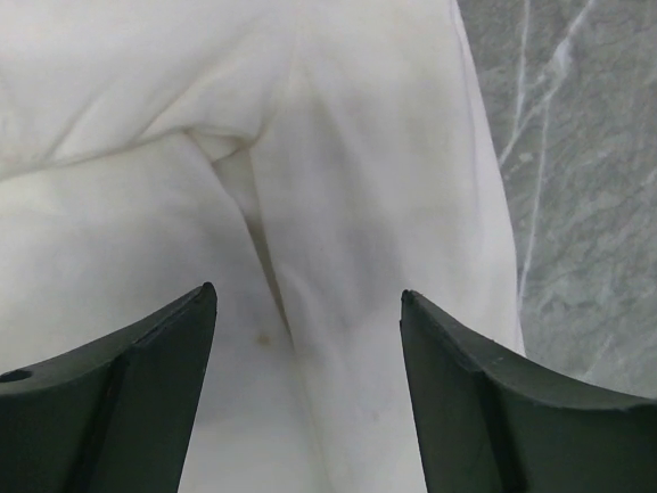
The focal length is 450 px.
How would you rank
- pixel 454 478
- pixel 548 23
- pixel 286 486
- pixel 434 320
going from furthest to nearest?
pixel 548 23
pixel 286 486
pixel 434 320
pixel 454 478

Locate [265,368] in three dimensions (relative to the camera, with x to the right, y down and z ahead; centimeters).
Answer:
(-2.6, 5.0, 18.4)

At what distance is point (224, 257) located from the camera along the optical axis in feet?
0.561

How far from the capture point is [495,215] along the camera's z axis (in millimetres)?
223

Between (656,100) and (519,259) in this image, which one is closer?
(519,259)

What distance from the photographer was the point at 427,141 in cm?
20.1

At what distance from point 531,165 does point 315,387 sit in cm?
15.4

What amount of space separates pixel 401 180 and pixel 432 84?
0.045 metres

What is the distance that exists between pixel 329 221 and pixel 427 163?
5.5cm

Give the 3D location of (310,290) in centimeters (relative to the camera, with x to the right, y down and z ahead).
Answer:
(-0.8, 1.9, 18.7)

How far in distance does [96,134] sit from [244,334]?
90mm

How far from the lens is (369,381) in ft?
0.675

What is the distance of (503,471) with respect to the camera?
6.5 cm

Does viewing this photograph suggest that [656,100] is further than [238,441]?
Yes

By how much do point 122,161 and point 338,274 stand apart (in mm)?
95

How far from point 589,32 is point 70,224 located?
26.2 cm

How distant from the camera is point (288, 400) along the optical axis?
190 mm

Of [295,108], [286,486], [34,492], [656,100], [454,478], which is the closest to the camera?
[34,492]

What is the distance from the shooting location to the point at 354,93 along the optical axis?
0.603 ft

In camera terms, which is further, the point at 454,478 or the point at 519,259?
the point at 519,259

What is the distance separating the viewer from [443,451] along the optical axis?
0.096 m

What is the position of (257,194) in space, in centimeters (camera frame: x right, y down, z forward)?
(-2.7, -2.0, 17.3)

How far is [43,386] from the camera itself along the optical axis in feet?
0.218
